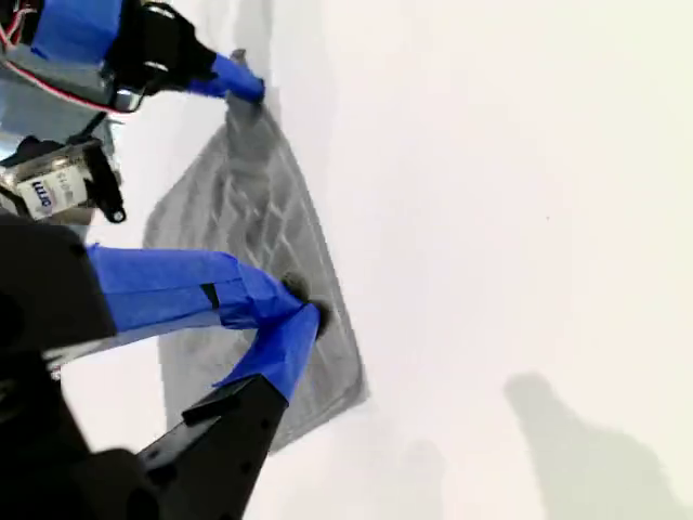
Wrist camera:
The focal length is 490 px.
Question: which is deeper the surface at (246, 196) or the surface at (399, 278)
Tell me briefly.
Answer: The surface at (246, 196), by depth.

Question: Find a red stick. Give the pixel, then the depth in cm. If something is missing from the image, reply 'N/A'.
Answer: N/A

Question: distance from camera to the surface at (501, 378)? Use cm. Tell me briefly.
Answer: Close to 21.4 centimeters.

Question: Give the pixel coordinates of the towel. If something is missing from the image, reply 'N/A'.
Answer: (250, 238)

